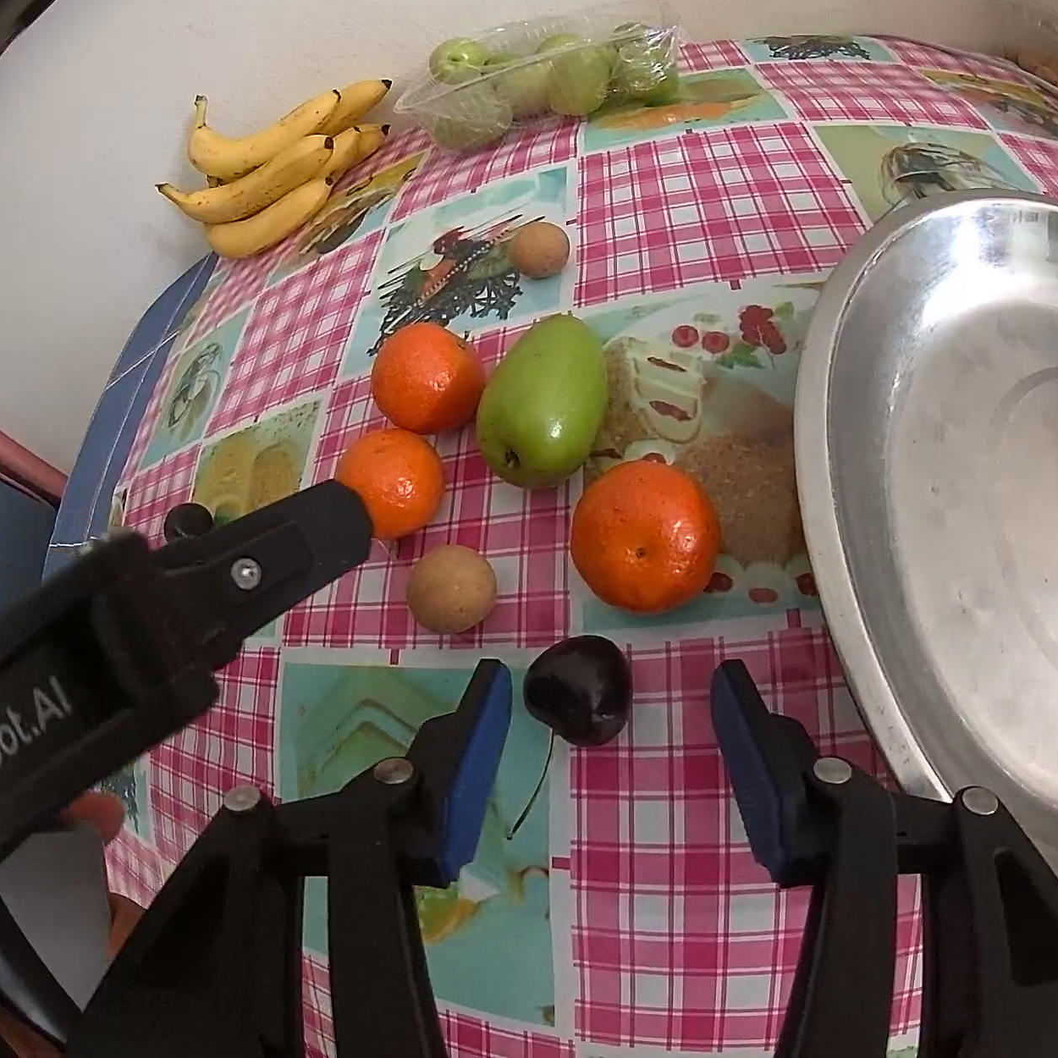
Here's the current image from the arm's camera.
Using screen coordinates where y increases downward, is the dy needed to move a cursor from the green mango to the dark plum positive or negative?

Positive.

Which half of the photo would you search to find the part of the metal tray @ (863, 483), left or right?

Right.

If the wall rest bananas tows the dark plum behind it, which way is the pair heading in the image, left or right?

Left.

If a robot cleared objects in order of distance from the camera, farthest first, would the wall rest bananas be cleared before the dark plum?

Yes.

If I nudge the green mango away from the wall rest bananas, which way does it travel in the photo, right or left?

Right.

